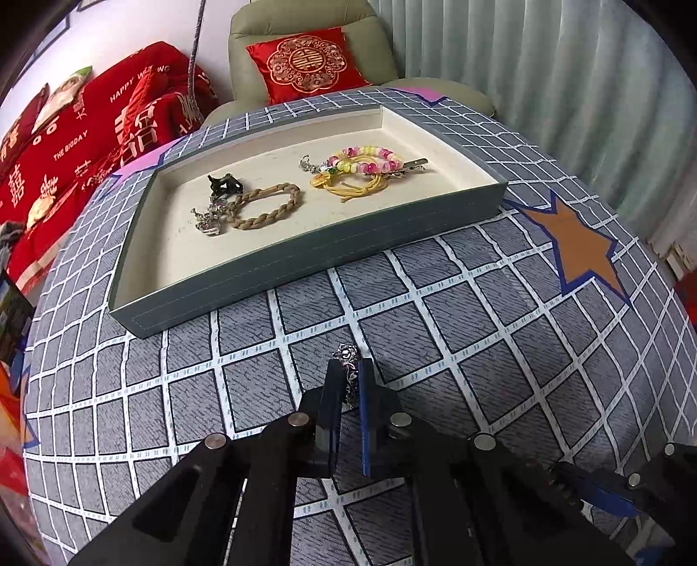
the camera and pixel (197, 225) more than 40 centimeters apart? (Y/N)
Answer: N.
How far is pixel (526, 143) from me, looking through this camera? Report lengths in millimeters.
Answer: Roughly 304 millimeters.
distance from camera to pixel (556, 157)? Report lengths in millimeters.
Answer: The depth is 563 millimeters.
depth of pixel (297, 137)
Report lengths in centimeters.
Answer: Somewhere near 27.3 centimeters.
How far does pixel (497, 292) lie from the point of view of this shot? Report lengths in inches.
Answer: Estimated at 6.0 inches.
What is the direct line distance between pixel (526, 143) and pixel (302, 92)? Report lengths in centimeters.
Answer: Around 84.0 centimeters.
